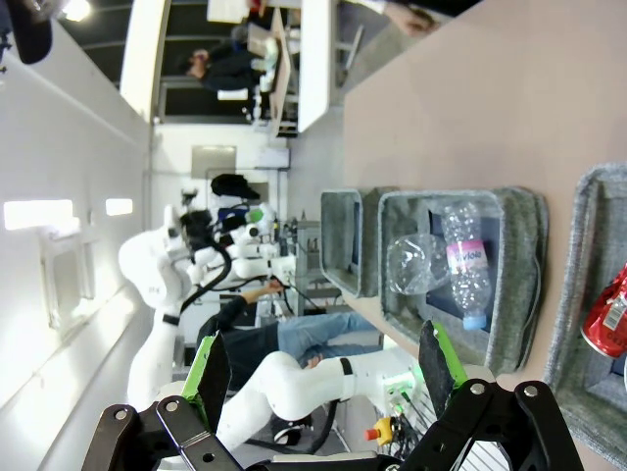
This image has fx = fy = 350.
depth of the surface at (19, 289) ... 1.8 m
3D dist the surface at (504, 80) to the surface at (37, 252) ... 2.8 m
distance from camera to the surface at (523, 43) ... 0.3 m
